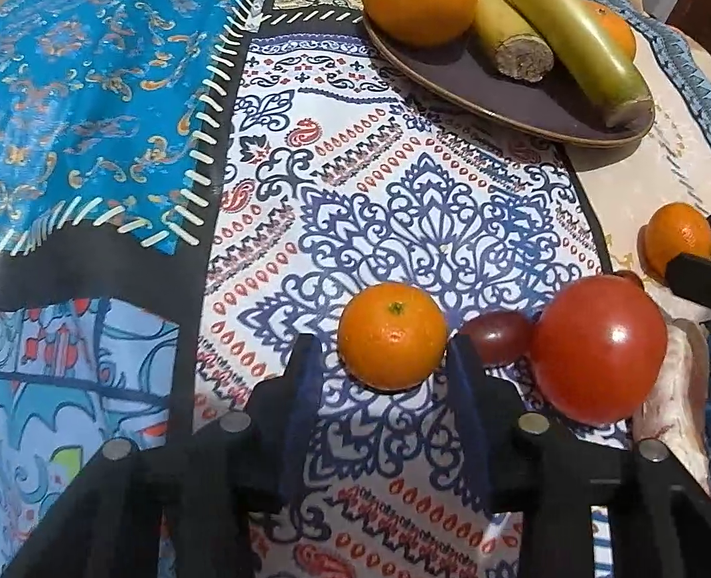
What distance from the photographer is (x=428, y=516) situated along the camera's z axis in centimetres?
10.9

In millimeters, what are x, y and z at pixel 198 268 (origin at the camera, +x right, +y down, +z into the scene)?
(-59, -7, 144)

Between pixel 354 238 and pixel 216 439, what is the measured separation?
0.097 metres

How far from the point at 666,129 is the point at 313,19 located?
10.09 inches

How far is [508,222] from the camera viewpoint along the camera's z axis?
161 millimetres

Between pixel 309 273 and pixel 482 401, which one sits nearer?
pixel 482 401

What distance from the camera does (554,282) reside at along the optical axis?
151 millimetres

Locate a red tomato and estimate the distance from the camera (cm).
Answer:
(599,349), 10.4 cm

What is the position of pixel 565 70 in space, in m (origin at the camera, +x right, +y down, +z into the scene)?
(0.133, -0.137, 0.208)

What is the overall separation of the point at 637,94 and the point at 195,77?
0.757ft

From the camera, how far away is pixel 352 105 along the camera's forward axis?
7.15 inches

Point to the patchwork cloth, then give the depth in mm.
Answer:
(74, 80), 157 mm

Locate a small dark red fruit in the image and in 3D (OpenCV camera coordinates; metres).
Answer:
(497,335), at (0.047, 0.016, 0.130)

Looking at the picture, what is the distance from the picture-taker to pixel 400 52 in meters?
0.190

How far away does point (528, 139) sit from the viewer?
7.42 inches

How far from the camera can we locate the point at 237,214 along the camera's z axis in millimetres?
157

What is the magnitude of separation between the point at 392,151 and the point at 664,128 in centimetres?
21.4

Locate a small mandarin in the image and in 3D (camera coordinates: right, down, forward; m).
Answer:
(391, 335), at (0.010, 0.013, 0.116)

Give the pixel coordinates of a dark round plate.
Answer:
(519, 106)

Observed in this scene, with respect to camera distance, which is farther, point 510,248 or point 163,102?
point 163,102

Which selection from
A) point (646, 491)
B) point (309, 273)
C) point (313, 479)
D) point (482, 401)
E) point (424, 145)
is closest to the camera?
point (646, 491)

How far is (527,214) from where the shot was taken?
164 millimetres
